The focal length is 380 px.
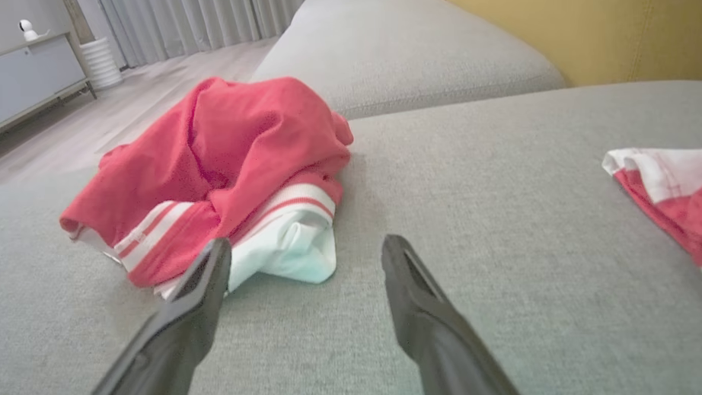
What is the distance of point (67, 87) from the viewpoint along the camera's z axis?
243.7cm

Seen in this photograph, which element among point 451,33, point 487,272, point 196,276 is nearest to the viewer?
point 196,276

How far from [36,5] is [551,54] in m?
3.413

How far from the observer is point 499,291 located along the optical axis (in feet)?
0.625

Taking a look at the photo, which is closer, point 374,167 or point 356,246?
point 356,246

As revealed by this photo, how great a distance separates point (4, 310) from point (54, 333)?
2.50 inches

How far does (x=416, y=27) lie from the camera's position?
81.6 centimetres

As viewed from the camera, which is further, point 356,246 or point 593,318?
point 356,246

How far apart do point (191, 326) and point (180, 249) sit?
0.487 ft

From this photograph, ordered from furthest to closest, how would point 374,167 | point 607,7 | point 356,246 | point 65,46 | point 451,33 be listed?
point 65,46, point 451,33, point 607,7, point 374,167, point 356,246

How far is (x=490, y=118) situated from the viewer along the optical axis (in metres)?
0.365

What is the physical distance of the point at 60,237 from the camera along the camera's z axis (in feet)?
0.929

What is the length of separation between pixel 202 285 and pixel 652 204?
0.798 feet

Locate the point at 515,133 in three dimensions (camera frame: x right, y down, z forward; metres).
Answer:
(0.132, -0.051, 0.326)

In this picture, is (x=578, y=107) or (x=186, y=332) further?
(x=578, y=107)

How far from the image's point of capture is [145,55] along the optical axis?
3.494 m

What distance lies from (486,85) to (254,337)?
51.6cm

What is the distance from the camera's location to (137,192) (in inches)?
8.58

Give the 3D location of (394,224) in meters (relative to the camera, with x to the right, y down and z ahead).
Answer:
(0.027, 0.017, 0.239)

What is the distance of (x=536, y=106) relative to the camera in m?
0.381

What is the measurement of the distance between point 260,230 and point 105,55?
11.500ft

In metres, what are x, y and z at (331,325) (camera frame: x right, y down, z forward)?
(-0.010, 0.063, 0.183)

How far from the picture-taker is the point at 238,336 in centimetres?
18.2
